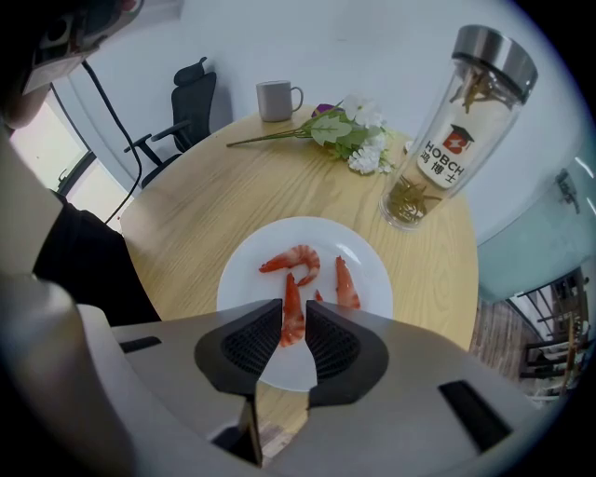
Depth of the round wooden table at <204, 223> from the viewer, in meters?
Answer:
0.16 m.
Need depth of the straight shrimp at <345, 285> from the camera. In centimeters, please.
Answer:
12 cm.
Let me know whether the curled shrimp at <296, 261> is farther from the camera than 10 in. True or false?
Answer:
False.
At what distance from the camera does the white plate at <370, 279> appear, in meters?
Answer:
0.12 m.
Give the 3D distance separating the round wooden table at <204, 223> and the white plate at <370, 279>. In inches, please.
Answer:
8 in.
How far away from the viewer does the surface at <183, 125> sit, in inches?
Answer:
23 in.
